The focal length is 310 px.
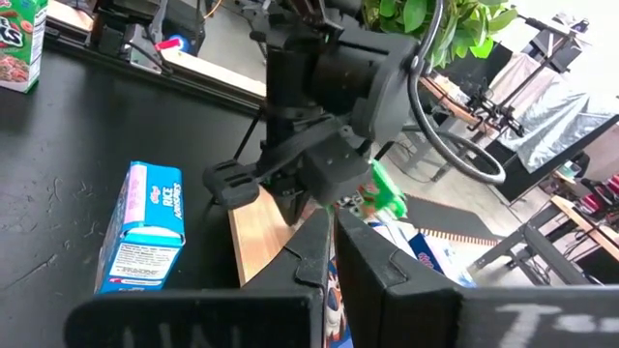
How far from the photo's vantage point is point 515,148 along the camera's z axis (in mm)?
3688

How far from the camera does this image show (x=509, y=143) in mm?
3694

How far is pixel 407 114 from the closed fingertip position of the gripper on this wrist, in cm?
17.0

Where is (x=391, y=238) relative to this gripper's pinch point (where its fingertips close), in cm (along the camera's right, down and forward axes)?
(6.0, 3.6, 16.0)

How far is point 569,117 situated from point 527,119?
0.392m

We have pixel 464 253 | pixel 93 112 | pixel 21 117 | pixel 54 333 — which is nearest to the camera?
pixel 54 333

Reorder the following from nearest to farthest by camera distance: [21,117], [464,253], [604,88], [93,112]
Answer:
[21,117] → [93,112] → [464,253] → [604,88]

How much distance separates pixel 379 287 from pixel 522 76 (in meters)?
4.090

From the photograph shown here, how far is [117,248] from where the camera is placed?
0.214 metres

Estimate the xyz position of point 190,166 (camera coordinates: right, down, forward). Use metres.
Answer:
(-0.172, -0.011, 0.455)

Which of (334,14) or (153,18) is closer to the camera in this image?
(334,14)

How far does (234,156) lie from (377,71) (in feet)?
1.187

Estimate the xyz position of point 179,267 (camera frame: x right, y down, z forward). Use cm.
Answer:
(-13.7, 9.9, 33.3)

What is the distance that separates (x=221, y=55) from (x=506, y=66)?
118.26 inches

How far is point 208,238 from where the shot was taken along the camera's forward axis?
14.98 inches

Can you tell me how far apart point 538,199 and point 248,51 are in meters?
4.004

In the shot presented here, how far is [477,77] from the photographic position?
10.976 feet

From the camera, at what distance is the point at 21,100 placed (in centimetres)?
38.3

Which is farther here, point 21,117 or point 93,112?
point 93,112

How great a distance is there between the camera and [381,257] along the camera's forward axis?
70 millimetres

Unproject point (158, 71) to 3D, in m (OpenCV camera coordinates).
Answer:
(-0.278, -0.190, 0.578)

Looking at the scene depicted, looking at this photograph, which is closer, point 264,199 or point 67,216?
point 67,216

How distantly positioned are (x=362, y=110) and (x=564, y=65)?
14.261 feet

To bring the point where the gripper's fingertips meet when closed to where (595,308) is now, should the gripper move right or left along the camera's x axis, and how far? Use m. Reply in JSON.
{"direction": "right", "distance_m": 0.023}

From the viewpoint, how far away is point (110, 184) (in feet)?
1.188

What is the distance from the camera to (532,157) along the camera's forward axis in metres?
3.625

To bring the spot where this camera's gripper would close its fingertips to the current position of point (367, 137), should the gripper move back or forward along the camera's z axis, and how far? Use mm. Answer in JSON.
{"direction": "forward", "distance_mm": 123}
